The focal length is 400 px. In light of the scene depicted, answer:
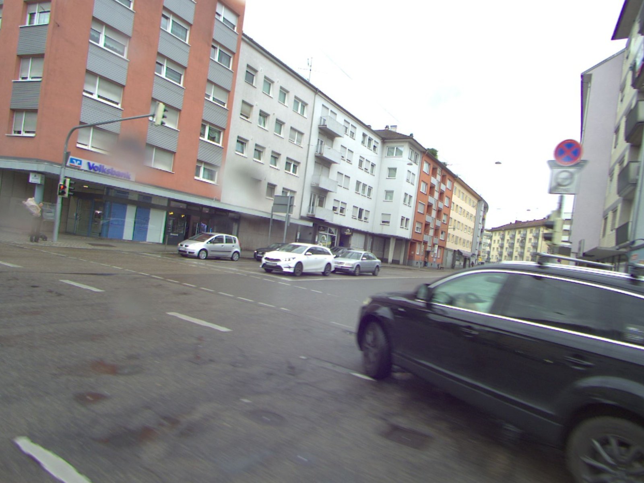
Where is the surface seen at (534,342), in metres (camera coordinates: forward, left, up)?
(3.33, -1.81, -0.83)

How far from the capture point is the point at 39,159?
2053 cm

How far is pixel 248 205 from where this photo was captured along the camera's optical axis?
3348 centimetres

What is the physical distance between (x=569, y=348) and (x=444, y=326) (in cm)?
123

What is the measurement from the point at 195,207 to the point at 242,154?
19.8 feet

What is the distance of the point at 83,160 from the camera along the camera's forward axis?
21376 millimetres

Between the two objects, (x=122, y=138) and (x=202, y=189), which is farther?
(x=202, y=189)

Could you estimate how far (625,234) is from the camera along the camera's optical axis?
1882cm

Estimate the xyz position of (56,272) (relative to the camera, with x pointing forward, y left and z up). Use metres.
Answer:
(10.05, 6.64, -0.75)

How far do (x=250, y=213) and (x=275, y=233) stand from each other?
562 centimetres

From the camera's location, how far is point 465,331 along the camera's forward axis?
3807 millimetres

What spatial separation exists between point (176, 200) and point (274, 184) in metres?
10.5

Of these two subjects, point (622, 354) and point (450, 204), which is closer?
point (622, 354)

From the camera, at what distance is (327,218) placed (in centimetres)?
4189

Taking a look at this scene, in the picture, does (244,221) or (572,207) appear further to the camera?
(244,221)

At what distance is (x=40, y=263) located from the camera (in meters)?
11.4

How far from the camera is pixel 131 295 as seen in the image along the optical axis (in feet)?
27.4

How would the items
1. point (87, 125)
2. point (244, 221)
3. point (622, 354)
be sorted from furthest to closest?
point (244, 221), point (87, 125), point (622, 354)

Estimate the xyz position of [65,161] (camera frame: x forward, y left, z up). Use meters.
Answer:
(19.76, 12.53, 3.75)

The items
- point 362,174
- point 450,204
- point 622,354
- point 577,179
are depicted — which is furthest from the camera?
point 450,204

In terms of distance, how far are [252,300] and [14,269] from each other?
5565mm

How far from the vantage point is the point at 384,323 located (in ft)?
18.2

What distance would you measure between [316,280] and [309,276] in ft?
4.87
